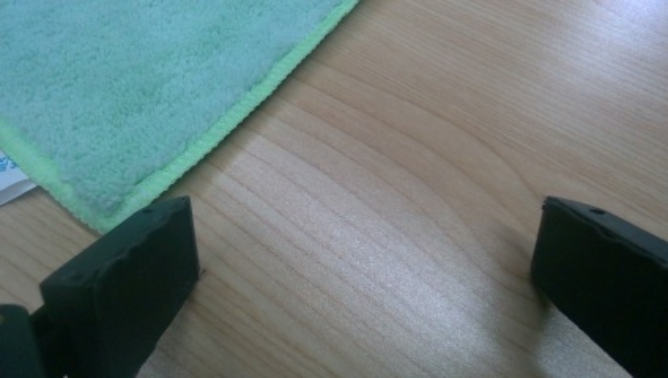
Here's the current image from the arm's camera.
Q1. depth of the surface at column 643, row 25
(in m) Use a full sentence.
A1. The surface at column 643, row 25 appears at a camera distance of 0.141 m.

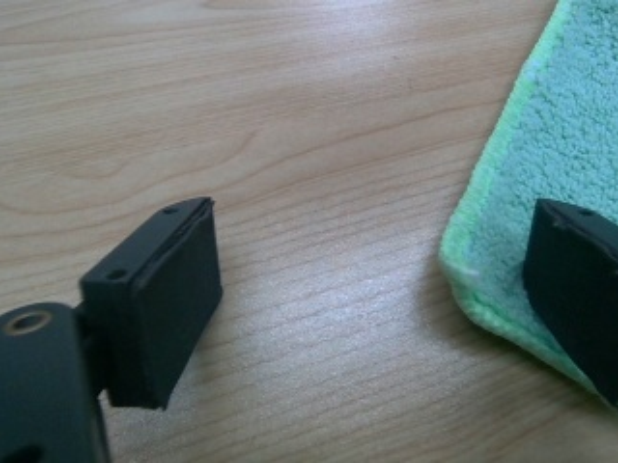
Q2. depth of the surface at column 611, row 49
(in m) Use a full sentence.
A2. The surface at column 611, row 49 appears at a camera distance of 0.126 m.

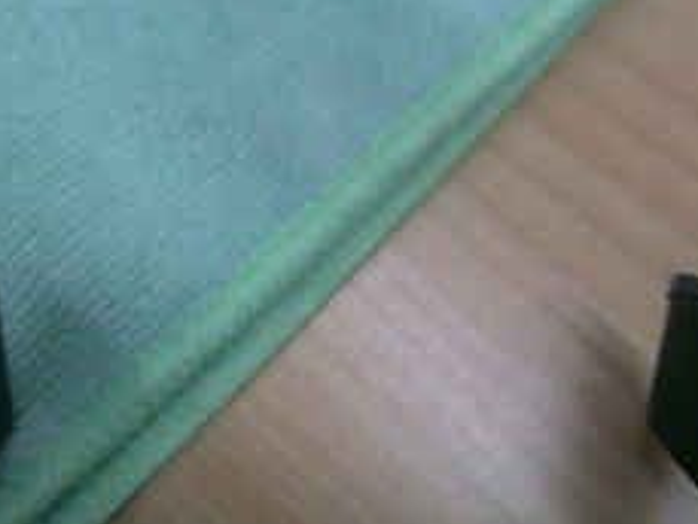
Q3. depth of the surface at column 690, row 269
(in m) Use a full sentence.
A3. The surface at column 690, row 269 appears at a camera distance of 0.113 m.

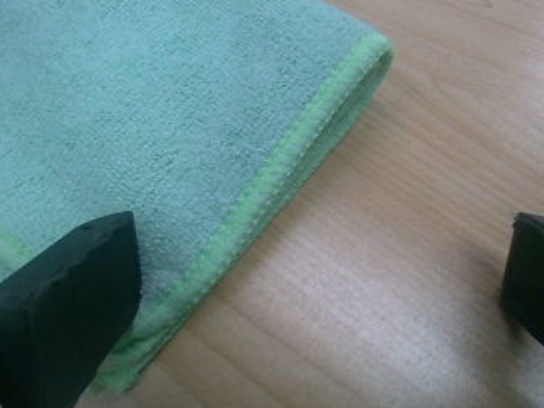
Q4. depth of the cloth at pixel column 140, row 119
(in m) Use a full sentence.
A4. The cloth at pixel column 140, row 119 appears at a camera distance of 0.094 m.

